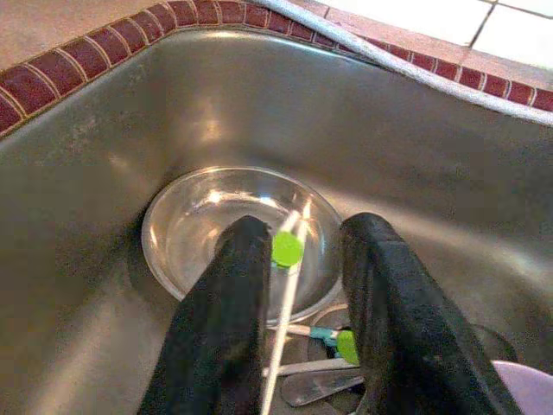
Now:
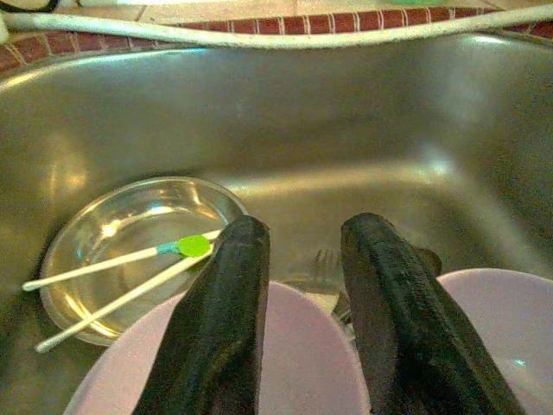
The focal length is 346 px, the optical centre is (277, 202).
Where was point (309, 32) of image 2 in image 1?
[482, 89]
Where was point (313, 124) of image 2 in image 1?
[439, 174]
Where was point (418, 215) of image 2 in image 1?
[500, 300]
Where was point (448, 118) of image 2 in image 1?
out of view
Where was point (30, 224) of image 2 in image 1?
[159, 162]
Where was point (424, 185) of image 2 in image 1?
[518, 274]
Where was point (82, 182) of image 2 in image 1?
[210, 142]
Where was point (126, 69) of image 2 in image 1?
[300, 59]
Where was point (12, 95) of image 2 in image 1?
[199, 46]
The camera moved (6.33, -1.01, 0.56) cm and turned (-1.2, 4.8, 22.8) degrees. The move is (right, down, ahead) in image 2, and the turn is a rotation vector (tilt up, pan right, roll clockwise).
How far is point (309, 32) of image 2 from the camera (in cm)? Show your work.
In image 1: (482, 89)
Lens distortion: small
With the camera's turn undone = (482, 89) rotated by (1.2, -4.8, -22.8) degrees = (389, 22)
Shift in x = 389 - 309 = 80 px
Pixels from centre = 389 - 277 = 112 px
Depth = (focal length · move right - pixels from centre · move ahead) / shift = (346 · 6.33 - 112 · 0.56) / 80 = (2190.18 - 62.72) / 80 = 2127.46 / 80 = 26.6 cm
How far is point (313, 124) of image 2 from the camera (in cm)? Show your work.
In image 1: (439, 174)
Lens distortion: small
With the camera's turn undone = (439, 174) rotated by (1.2, -4.8, -22.8) degrees = (382, 115)
Shift in x = 382 - 313 = 69 px
Pixels from centre = 382 - 277 = 105 px
Depth = (focal length · move right - pixels from centre · move ahead) / shift = (346 · 6.33 - 105 · 0.56) / 69 = (2190.18 - 58.8) / 69 = 2131.38 / 69 = 30.9 cm
